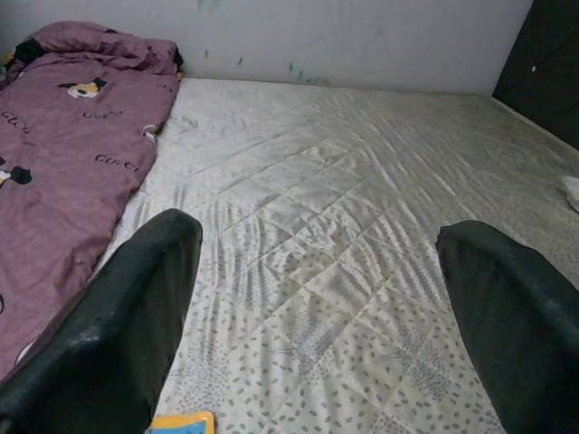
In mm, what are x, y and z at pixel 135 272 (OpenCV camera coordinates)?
(-28, 10, 65)

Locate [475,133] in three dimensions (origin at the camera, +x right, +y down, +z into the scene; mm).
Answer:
(595, -260, 1183)

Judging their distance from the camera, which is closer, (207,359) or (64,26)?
(207,359)

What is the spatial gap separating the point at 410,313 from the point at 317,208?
282mm

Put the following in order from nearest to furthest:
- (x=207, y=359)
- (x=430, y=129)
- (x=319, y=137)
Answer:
(x=207, y=359)
(x=319, y=137)
(x=430, y=129)

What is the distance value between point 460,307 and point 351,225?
63.6 cm

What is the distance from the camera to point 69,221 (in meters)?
0.603

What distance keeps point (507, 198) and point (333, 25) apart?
2.725 feet

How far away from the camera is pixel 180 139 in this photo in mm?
924

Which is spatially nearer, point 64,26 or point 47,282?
point 47,282

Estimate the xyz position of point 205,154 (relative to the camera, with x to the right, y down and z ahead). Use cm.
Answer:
(-20.6, -14.3, 88.2)

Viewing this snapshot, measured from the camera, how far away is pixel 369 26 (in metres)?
1.299

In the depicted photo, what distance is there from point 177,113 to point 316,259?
25.80 inches

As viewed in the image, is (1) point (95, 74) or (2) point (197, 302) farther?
(1) point (95, 74)

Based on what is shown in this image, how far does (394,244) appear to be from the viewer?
2.273 ft

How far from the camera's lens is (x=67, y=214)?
2.025 feet

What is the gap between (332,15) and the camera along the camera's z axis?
4.145 ft

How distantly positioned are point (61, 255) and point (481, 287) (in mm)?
597

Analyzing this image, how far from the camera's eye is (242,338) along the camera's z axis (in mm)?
500

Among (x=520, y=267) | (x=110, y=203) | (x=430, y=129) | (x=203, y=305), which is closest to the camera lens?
(x=520, y=267)

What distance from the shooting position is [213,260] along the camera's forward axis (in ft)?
1.997

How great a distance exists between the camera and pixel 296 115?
1126mm
